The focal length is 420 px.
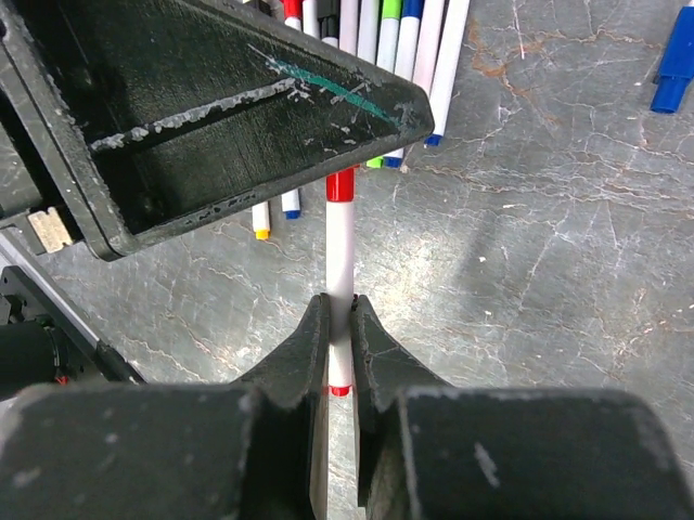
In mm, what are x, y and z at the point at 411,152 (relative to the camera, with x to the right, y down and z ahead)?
(33, -56, 215)

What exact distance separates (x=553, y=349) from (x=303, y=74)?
16.0 centimetres

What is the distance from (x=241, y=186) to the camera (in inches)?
4.29

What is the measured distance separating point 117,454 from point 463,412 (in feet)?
0.087

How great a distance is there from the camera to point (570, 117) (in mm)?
180

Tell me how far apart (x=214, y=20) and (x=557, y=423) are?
4.32 inches

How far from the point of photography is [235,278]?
0.278 metres

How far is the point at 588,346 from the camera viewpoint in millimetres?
183

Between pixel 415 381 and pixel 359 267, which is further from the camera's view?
pixel 359 267

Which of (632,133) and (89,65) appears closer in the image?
(89,65)

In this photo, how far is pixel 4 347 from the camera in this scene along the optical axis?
33.3 cm

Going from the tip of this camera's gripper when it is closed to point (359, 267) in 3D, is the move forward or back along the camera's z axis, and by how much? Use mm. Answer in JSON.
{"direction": "forward", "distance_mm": 84}

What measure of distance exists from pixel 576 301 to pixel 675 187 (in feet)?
0.191

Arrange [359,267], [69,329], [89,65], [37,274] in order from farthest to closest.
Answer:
1. [37,274]
2. [69,329]
3. [359,267]
4. [89,65]

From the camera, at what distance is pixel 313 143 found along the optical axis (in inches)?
4.30

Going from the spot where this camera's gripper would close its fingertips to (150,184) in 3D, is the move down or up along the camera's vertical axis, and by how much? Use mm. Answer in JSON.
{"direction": "up", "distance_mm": 36}

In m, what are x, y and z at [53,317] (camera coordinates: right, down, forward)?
(-0.260, 0.050, 0.372)

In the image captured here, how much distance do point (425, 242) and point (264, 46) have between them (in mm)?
134

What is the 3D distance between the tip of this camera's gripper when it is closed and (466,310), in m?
0.084

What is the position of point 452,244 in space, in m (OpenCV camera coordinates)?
(0.052, -0.008, 0.209)

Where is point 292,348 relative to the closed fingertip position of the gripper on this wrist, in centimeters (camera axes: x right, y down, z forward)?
(-1.1, 0.3, -5.4)

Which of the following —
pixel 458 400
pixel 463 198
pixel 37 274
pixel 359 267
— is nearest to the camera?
pixel 458 400

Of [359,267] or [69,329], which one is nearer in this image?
[359,267]

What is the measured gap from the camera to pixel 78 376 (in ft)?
1.183

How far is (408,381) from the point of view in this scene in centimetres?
7.7

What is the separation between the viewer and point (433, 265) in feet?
0.703

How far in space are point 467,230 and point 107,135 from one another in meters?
0.157
